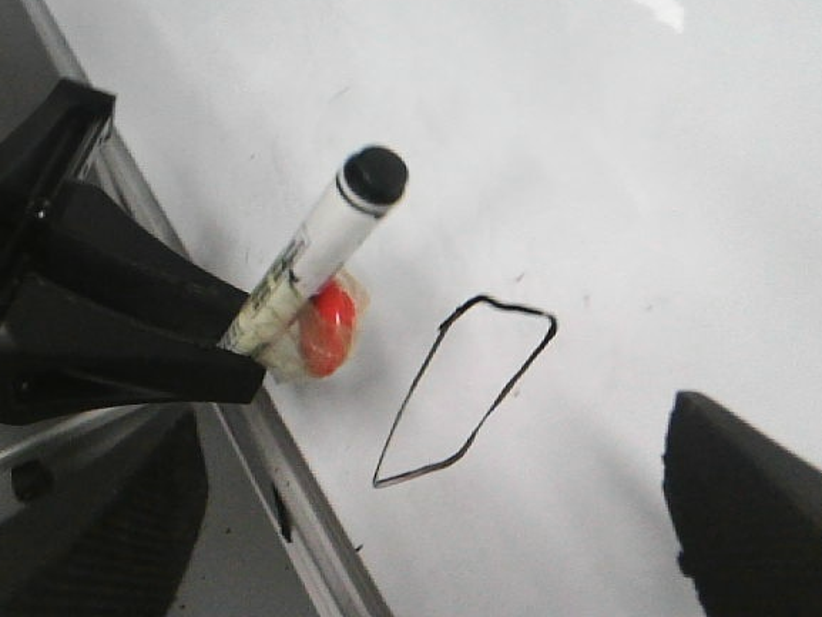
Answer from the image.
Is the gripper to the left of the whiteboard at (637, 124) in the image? yes
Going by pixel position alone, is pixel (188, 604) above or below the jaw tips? Pixel (188, 604) appears below the jaw tips in the 2D image.
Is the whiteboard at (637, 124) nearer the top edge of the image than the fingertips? Yes.
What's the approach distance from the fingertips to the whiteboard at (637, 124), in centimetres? Still 10.6 cm.
